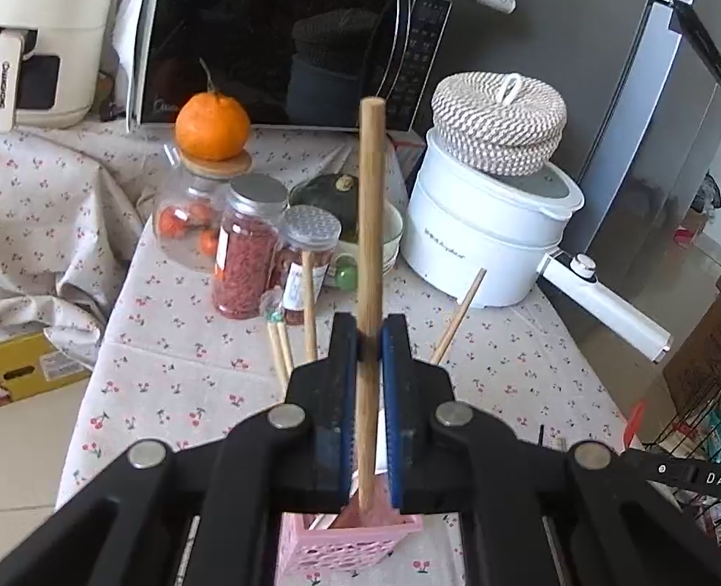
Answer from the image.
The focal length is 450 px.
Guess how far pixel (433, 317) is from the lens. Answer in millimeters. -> 563
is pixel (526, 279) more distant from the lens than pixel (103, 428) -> Yes
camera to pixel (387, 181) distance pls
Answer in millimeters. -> 796
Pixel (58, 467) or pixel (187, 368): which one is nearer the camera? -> pixel (187, 368)
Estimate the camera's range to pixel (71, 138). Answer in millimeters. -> 463
